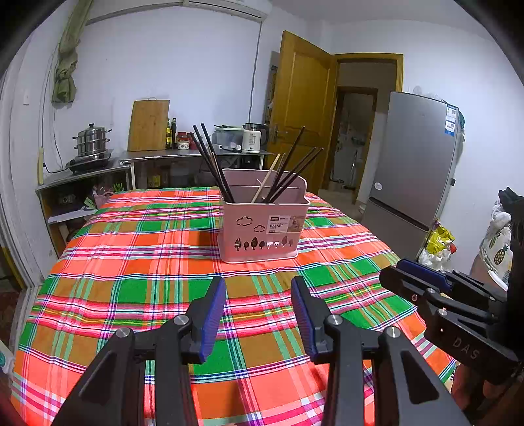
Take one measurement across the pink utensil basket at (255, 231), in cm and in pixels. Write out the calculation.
True span: about 14.2 cm
Edges: (221, 214), (304, 221)
Span in the image = sqrt((304 - 221)^2 + (221 - 214)^2) = 83 px
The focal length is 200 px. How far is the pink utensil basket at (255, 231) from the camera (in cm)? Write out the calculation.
Depth = focal length * true span / span in the image = 200 * 14.2 / 83 = 34.2 cm
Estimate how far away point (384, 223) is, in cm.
114.1
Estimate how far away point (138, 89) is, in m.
1.124
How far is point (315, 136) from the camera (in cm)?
192.0
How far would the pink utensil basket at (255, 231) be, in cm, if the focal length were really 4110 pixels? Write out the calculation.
Depth = focal length * true span / span in the image = 4110 * 14.2 / 83 = 703.2 cm
